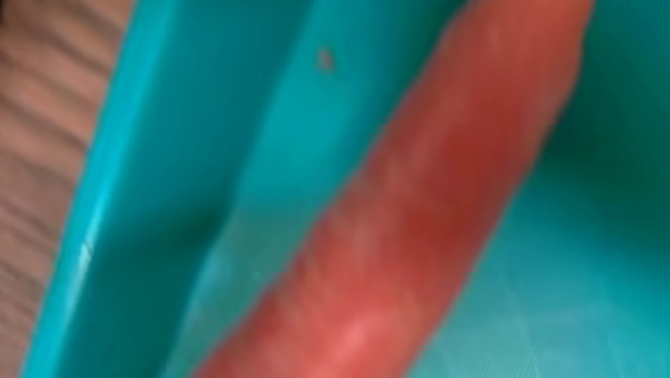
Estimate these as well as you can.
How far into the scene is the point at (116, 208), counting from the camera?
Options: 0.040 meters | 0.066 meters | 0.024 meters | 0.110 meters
0.110 meters
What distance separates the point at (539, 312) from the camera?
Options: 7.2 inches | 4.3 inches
4.3 inches
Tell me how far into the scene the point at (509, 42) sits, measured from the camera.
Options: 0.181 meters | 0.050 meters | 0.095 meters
0.095 meters
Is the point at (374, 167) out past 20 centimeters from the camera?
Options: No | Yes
No
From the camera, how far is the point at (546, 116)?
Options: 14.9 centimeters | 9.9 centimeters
9.9 centimeters
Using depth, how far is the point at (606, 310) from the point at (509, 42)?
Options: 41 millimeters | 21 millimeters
41 millimeters
